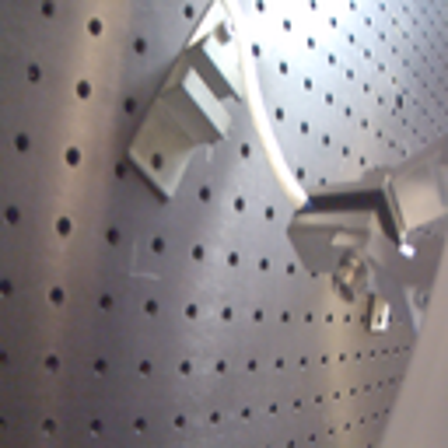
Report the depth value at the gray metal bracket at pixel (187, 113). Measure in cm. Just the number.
17.0
